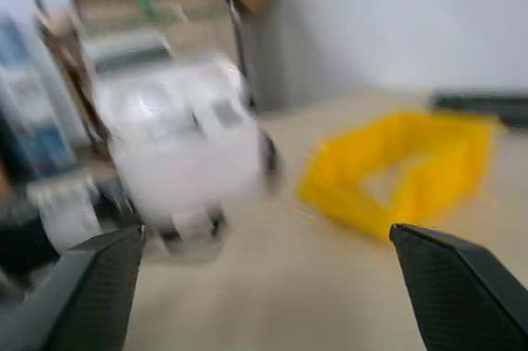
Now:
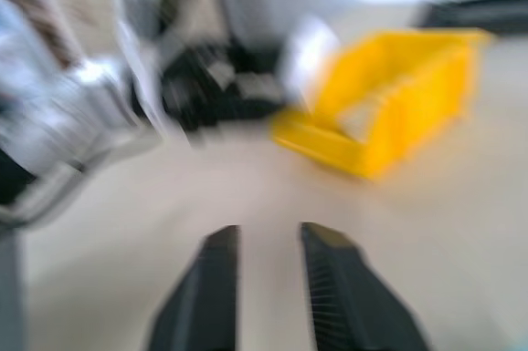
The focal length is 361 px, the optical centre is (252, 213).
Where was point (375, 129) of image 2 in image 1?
[403, 196]
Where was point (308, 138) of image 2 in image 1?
[333, 198]
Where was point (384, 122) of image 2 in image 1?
[410, 191]
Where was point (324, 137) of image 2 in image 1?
[350, 198]
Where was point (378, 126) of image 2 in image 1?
[405, 194]
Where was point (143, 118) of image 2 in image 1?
moved
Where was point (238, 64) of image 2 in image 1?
moved
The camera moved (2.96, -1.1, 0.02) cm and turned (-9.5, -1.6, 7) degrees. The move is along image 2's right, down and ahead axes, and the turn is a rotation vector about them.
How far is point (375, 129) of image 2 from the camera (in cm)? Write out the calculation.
Same point in image 1: (403, 196)
Lens distortion: small
Corrected for the turn = (403, 196) rotated by (9.5, 1.6, -7) degrees = (412, 115)
Disparity in x = 412 - 375 = 37 px
Pixels from centre = 412 - 252 = 160 px
Depth = (focal length · move right - pixels from centre · move ahead) / disparity = (361 · 2.96 - 160 · 0.02) / 37 = (1068.56 - 3.2) / 37 = 1065.36 / 37 = 28.8 cm
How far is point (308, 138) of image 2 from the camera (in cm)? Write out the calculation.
Same point in image 1: (333, 198)
Lens distortion: small
Corrected for the turn = (333, 198) rotated by (9.5, 1.6, -7) degrees = (339, 126)
Disparity in x = 339 - 308 = 31 px
Pixels from centre = 339 - 252 = 87 px
Depth = (focal length · move right - pixels from centre · move ahead) / disparity = (361 · 2.96 - 87 · 0.02) / 31 = (1068.56 - 1.74) / 31 = 1066.82 / 31 = 34.4 cm
